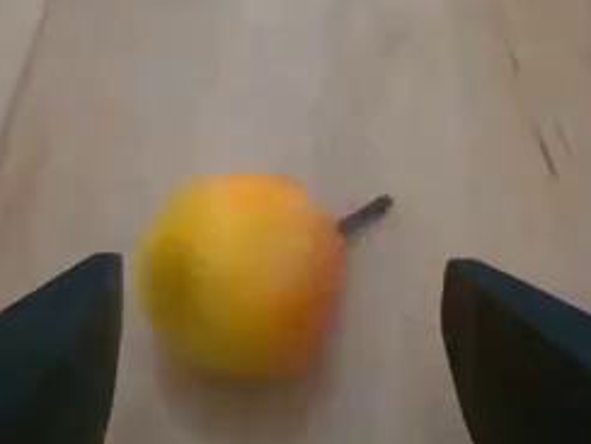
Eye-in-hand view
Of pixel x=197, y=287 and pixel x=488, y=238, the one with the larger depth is pixel x=488, y=238.
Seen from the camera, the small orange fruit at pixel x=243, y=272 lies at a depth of 5 inches.
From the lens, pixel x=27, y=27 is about 7 inches away.
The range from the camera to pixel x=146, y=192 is 6 inches.
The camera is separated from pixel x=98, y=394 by 4 inches.
